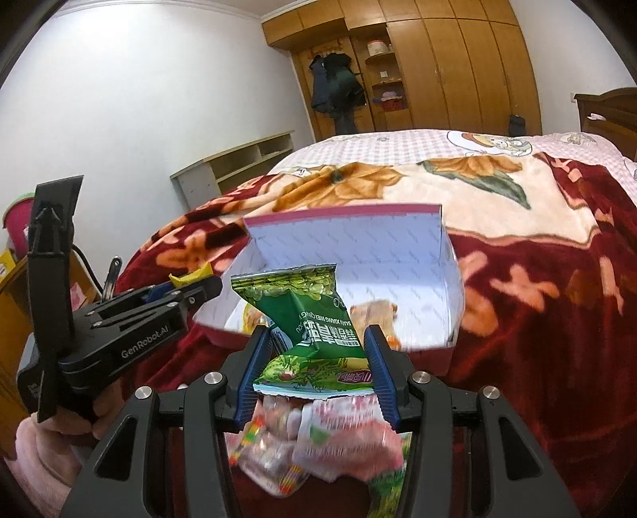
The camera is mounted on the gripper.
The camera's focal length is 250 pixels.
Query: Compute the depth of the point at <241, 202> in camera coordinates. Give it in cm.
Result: Approx. 56.3 centimeters.
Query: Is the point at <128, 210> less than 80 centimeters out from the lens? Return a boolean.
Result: False
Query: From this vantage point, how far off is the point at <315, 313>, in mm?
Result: Approx. 108 millimeters.
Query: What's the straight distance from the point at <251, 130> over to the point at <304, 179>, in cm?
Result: Approx. 186.4 centimeters.
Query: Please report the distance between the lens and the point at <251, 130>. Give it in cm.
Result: Approx. 206.7 centimeters.
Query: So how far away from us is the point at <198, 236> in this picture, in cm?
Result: Approx. 46.5 centimeters.
